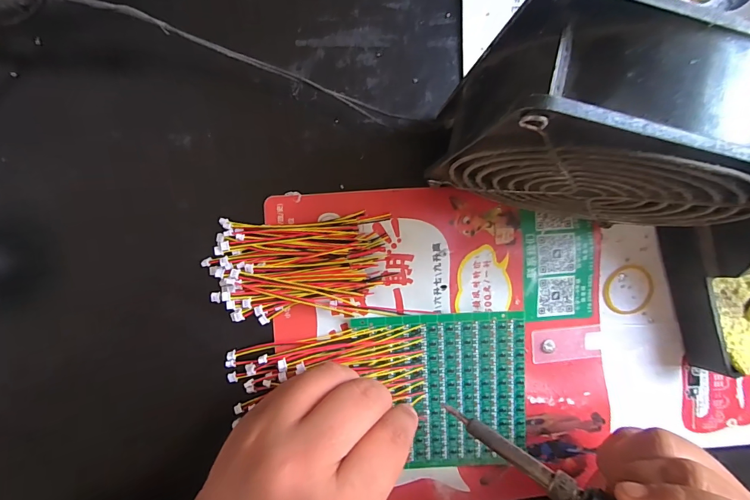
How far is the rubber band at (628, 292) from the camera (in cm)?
23.2
